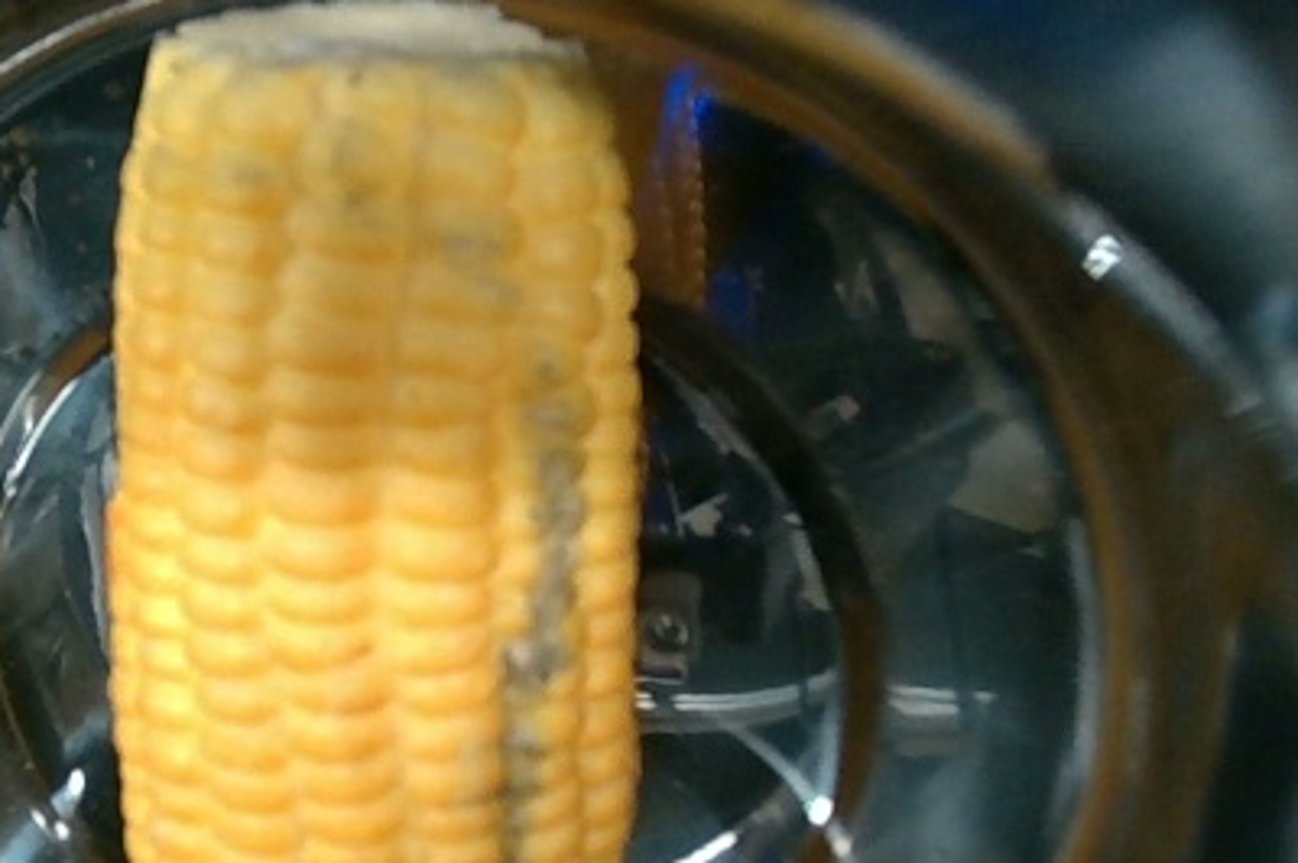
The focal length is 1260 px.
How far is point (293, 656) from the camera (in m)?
0.103
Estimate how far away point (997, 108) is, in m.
0.121
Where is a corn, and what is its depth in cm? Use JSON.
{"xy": [374, 345], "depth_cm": 9.8}
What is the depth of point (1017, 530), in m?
0.169
